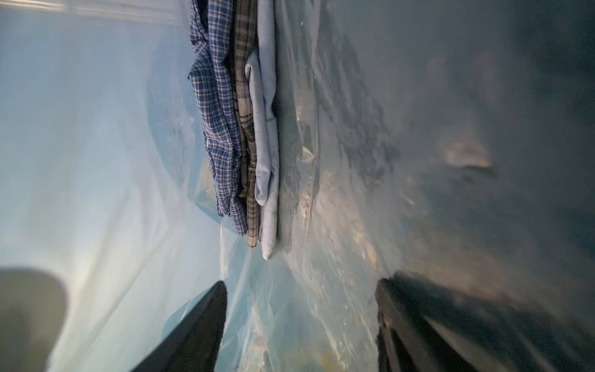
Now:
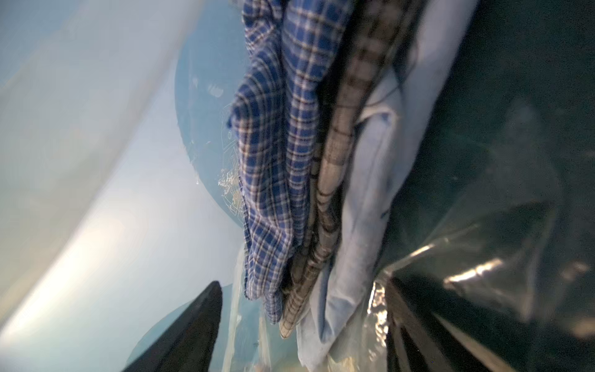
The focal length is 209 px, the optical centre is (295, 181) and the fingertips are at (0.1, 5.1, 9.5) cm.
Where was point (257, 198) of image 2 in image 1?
[208, 120]
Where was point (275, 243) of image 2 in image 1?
[225, 153]
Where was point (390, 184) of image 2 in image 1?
[265, 101]
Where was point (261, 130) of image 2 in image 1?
[203, 82]
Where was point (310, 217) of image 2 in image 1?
[241, 135]
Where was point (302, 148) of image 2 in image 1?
[225, 92]
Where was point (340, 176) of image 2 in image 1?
[247, 105]
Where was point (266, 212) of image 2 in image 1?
[215, 130]
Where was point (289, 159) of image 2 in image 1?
[220, 99]
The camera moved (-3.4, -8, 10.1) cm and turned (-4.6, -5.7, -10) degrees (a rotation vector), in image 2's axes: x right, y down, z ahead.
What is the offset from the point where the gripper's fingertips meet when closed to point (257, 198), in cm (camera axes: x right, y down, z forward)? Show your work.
In image 1: (208, 120)
Lens distortion: small, but non-square pixels can throw off triangulation
Depth by eye ~ 9.0 cm
Right of the camera = (x - centre x) * depth / focal length = (257 - 295) * 9.0 / 209 = -1.6 cm
Down from the camera = (y - centre y) * depth / focal length = (198 - 181) * 9.0 / 209 = 0.7 cm
From the fingertips = (right, down, depth) - fingertips = (-1.6, 0.7, 9.0) - (0.1, 5.1, 9.5) = (-1.7, -4.4, -0.5) cm
Between the fingers? no
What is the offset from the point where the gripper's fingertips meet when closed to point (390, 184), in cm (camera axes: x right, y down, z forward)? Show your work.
In image 1: (265, 101)
Lens distortion: small, but non-square pixels can throw off triangulation
Depth by eye ~ 8.2 cm
Right of the camera = (x - centre x) * depth / focal length = (390 - 295) * 8.2 / 209 = 3.7 cm
Down from the camera = (y - centre y) * depth / focal length = (184 - 181) * 8.2 / 209 = 0.1 cm
From the fingertips = (right, down, depth) - fingertips = (3.7, 0.1, 8.2) - (0.1, 5.1, 9.5) = (3.6, -5.0, -1.3) cm
Between the fingers? no
